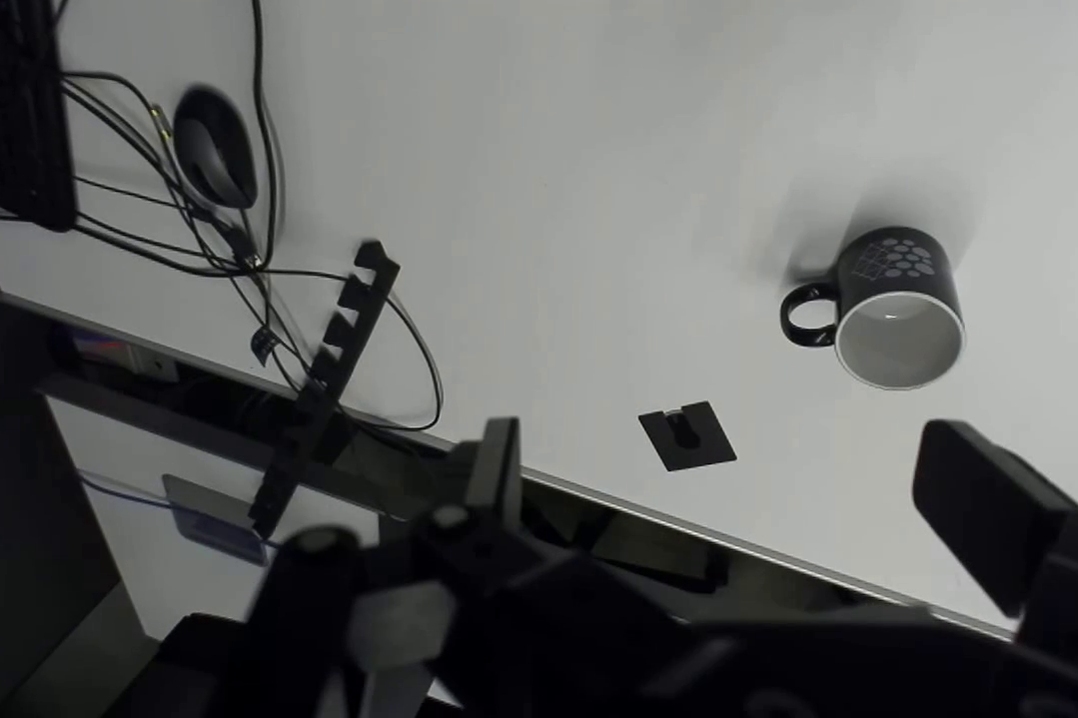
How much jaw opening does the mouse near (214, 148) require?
approx. 6.8 cm
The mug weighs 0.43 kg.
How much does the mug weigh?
0.43 kg
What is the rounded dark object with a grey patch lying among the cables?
It is a computer mouse.
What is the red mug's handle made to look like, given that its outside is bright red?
The mug is black outside, not red.
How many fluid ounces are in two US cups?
Two US cups are equal to 16 US fluid ounces.
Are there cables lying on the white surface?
Yes, several dark cables.
